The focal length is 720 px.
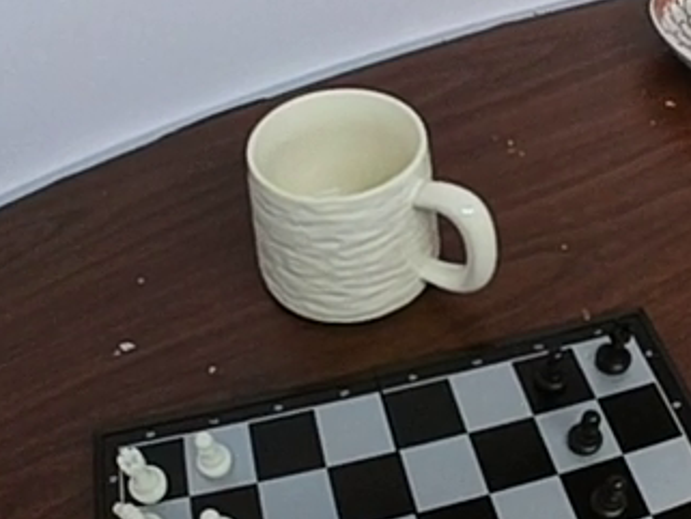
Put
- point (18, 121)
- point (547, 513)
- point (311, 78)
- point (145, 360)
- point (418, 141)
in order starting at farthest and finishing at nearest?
point (311, 78), point (18, 121), point (145, 360), point (418, 141), point (547, 513)

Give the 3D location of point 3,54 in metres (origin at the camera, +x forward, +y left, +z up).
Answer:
(0.457, 0.241, 0.141)

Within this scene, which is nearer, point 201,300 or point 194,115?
point 201,300

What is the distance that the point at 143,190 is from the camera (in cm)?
48.2

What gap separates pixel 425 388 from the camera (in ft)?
1.092

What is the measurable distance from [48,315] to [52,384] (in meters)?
0.052

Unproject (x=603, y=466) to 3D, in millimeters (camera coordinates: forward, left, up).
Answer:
(293, -112, -91)

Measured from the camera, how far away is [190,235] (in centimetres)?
44.6

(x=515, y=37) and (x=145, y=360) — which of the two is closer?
(x=145, y=360)

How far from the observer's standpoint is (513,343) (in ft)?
1.135

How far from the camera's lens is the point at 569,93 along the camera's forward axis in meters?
0.514

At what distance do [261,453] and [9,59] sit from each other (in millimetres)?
333

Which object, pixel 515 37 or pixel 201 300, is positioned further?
pixel 515 37

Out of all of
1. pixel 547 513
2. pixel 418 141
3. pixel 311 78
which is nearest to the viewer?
pixel 547 513

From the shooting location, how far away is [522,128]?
19.24 inches

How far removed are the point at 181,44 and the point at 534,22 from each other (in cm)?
29.6

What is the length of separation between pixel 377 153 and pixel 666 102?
0.256 m

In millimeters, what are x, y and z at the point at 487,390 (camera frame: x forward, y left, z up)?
(328, -65, -61)

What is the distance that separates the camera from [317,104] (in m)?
0.386

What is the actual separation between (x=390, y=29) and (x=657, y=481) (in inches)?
16.93

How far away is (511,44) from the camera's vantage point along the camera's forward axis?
0.568 metres

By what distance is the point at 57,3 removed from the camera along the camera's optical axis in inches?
17.81

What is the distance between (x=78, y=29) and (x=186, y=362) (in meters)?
0.256
